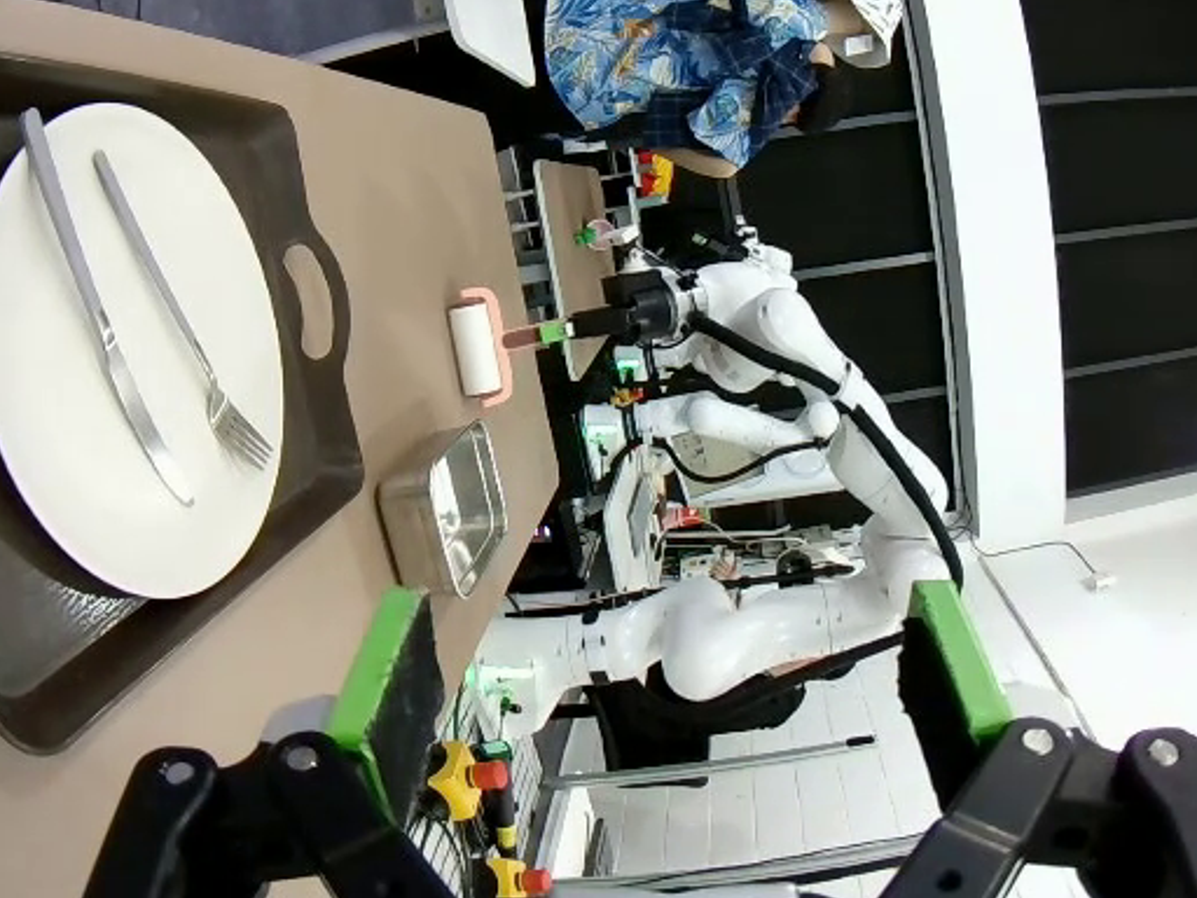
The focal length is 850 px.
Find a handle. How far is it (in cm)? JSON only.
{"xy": [104, 162], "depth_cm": 35.9}
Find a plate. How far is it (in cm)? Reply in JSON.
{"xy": [87, 482], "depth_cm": 32.5}
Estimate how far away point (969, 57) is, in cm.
430.1
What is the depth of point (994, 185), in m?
4.48
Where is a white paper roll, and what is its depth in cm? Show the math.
Pixel: (471, 326)
Endpoints: (467, 304), (485, 394)
Apparent size = √((485 - 467)² + (394 - 304)²) = 92 px
Physical size ≈ 10.2 cm
Depth = focal length · physical size / apparent size = 850 · 10.2 / 92 = 94.2 cm
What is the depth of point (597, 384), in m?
2.51
